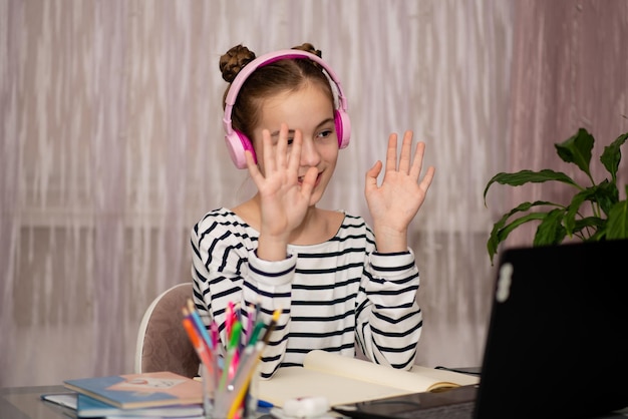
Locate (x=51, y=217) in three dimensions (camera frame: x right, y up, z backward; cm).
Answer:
(-78, -2, -246)

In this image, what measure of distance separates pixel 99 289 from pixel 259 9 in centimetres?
100

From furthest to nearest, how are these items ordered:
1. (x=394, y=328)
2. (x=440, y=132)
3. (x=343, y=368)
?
(x=440, y=132), (x=394, y=328), (x=343, y=368)

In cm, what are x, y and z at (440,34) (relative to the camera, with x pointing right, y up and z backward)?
(44, 60, -287)

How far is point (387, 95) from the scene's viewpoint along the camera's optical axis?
9.20 ft

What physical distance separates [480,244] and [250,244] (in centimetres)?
159

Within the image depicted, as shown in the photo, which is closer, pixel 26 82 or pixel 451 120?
pixel 26 82

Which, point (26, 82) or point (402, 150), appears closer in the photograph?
point (402, 150)

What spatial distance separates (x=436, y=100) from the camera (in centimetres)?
289

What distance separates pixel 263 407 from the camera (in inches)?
41.2

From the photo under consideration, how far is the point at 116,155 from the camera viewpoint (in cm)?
249

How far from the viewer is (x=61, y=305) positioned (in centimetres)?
248

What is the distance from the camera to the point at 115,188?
2498 millimetres

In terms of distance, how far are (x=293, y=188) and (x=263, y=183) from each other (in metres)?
0.06

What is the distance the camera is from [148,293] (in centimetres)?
255

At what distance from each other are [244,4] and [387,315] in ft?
4.85

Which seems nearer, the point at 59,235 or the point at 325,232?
the point at 325,232

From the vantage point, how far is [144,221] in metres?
2.54

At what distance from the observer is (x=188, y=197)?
258cm

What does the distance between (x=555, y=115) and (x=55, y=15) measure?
65.5 inches

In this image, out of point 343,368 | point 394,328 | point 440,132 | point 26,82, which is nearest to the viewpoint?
point 343,368

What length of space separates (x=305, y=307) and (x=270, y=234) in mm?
396

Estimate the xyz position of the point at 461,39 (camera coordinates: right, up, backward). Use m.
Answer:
(0.51, 0.59, -2.90)
